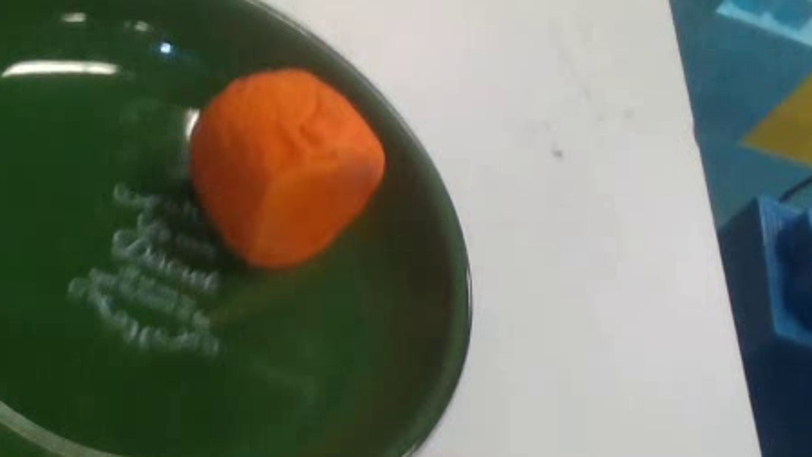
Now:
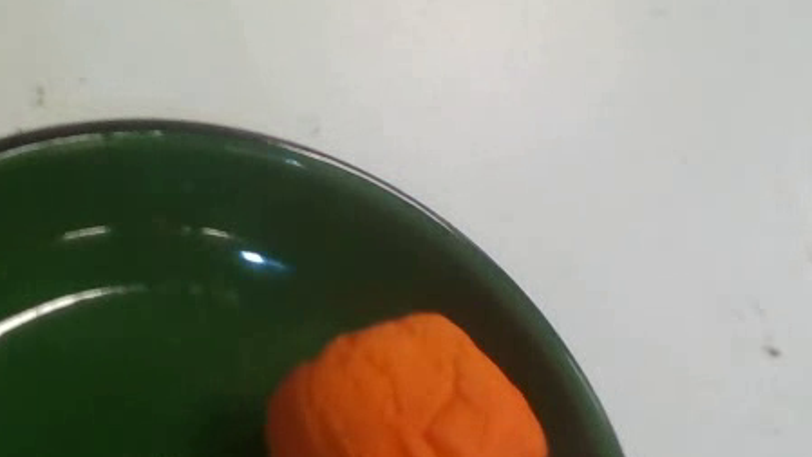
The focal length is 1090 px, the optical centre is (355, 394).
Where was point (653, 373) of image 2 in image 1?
[469, 158]
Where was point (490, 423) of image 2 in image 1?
[343, 126]
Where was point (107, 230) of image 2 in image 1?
[65, 24]
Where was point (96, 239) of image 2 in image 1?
[57, 30]
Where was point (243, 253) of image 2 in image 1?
[159, 46]
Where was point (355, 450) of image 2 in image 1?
[251, 140]
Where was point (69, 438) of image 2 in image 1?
[49, 155]
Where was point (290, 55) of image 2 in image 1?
out of view
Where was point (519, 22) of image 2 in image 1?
out of view
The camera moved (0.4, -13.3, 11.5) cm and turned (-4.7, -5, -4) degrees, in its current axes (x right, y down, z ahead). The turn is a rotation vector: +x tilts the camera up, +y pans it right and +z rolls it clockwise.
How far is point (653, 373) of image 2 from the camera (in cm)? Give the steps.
Same point in image 1: (469, 158)
Lens distortion: small
With the camera's turn undone = (469, 158) rotated by (4.7, 5, 4) degrees = (590, 71)
Shift in y = 71 - 373 = -302 px
Pixels from centre = 71 - 394 = -323 px
Depth = (focal length * move down - pixels from centre * move ahead) / shift = (1090 * (-13.3) - (-323) * 11.5) / (-302) = (-14497 - (-3714.5)) / (-302) = -10782.5 / (-302) = 35.7 cm
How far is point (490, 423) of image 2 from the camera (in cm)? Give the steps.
Same point in image 1: (343, 126)
Lens distortion: small
With the camera's turn undone = (343, 126) rotated by (4.7, 5, 4) degrees = (462, 31)
Shift in y = 31 - 423 = -392 px
Pixels from centre = 31 - 394 = -363 px
Depth = (focal length * move down - pixels from centre * move ahead) / shift = (1090 * (-13.3) - (-363) * 11.5) / (-392) = (-14497 - (-4174.5)) / (-392) = -10322.5 / (-392) = 26.3 cm
